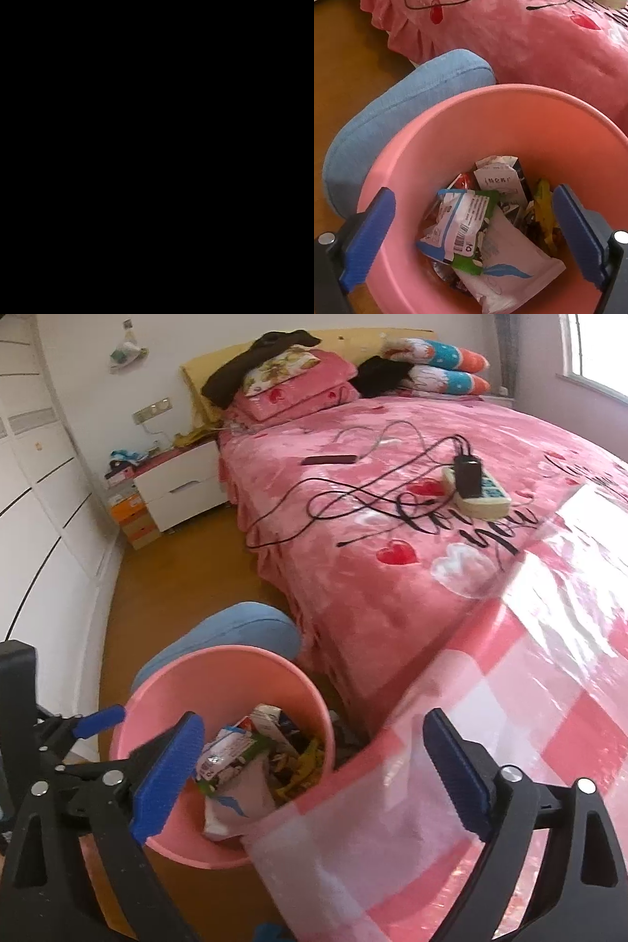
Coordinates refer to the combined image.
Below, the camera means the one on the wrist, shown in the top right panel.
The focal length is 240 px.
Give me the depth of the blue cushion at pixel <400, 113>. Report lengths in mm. roughly 215 millimetres
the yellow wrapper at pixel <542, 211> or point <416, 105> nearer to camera point <416, 105>
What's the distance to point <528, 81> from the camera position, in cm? roughly 32.6 centimetres
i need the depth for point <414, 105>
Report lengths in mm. roughly 223 millimetres
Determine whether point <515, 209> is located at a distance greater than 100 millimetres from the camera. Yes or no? yes
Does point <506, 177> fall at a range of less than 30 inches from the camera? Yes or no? yes
